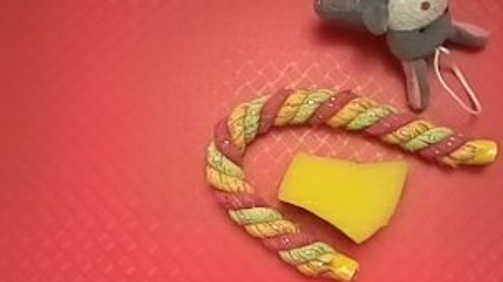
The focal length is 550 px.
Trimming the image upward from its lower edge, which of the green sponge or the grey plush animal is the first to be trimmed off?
the green sponge
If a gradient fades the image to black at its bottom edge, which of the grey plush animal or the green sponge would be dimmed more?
the green sponge
